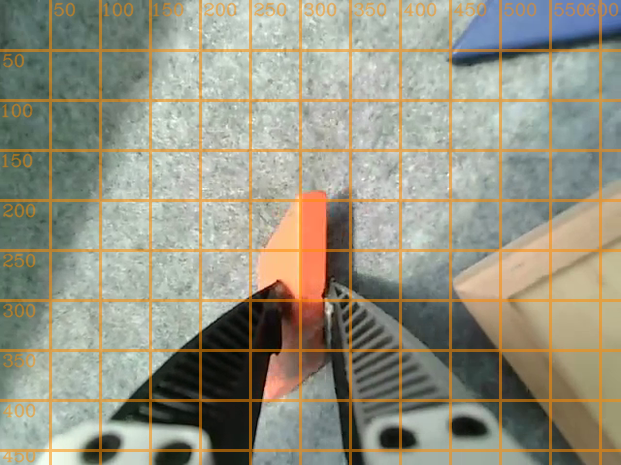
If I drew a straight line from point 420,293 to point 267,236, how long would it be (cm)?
My estimate is 4 cm.

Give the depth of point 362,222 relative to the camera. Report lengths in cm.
9 cm from the camera.

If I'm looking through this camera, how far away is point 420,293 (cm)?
Looks like 9 cm.

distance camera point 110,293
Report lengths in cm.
10 cm, roughly.

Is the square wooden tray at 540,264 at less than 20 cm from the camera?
yes

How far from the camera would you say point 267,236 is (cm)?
9 cm, roughly.

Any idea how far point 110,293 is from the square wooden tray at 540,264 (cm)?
They're about 9 cm apart.

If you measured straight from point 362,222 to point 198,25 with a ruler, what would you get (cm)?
5 cm or so.

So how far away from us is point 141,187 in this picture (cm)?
About 9 cm from the camera.

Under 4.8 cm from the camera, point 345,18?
no

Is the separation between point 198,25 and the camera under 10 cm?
yes

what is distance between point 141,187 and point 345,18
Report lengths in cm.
Estimated: 5 cm.

